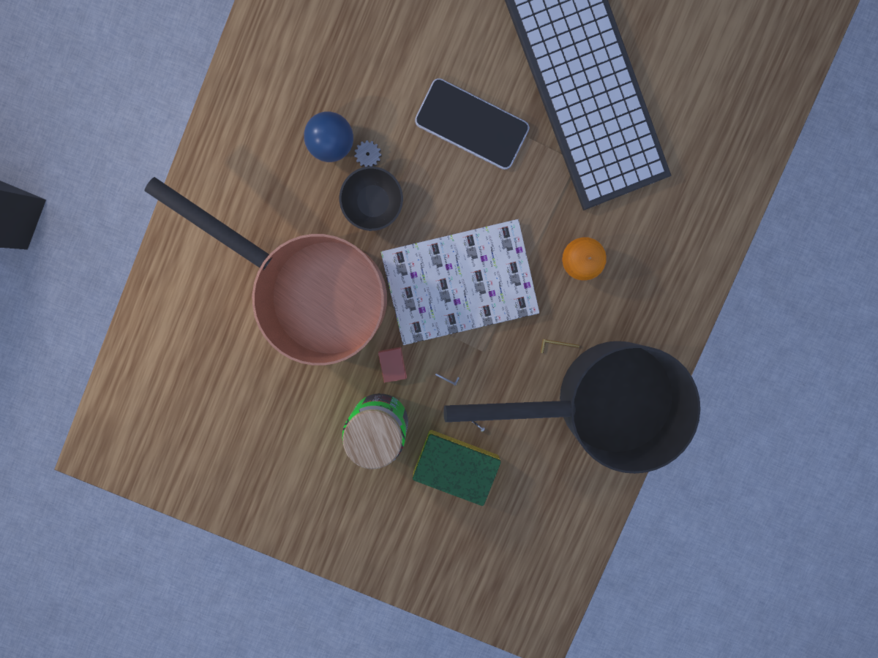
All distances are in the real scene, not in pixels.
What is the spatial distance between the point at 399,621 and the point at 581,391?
3.671 ft

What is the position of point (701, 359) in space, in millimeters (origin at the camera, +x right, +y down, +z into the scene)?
(681, 79, 1750)

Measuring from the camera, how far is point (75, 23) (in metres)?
1.684

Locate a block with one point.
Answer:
(392, 365)

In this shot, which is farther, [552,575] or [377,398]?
[552,575]

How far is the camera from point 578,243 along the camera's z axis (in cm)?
91.7

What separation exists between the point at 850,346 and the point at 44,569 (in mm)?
2194

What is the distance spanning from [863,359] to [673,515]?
2.093ft

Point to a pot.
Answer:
(614, 406)

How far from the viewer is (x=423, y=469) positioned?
37.50 inches

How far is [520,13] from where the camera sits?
922 millimetres

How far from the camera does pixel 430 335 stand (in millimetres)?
958

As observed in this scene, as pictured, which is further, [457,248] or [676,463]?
[676,463]

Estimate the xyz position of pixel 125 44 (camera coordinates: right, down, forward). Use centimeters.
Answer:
(-78.5, -71.2, 168.8)

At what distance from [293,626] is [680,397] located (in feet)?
4.332

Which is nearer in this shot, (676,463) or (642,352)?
(642,352)

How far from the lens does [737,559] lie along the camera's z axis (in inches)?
70.44

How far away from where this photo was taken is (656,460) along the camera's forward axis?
90.8 cm

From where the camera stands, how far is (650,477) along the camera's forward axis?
5.815ft
